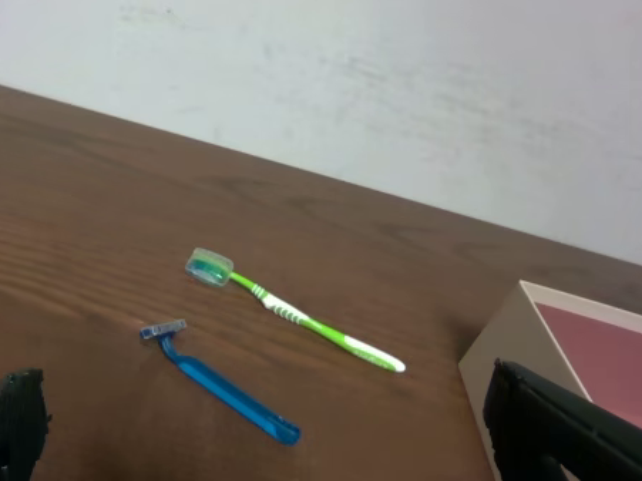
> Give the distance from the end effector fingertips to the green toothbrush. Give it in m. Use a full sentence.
The distance separating the green toothbrush from the fingertips is 0.281 m.
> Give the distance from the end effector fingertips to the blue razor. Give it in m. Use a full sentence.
The distance separating the blue razor from the fingertips is 0.200 m.
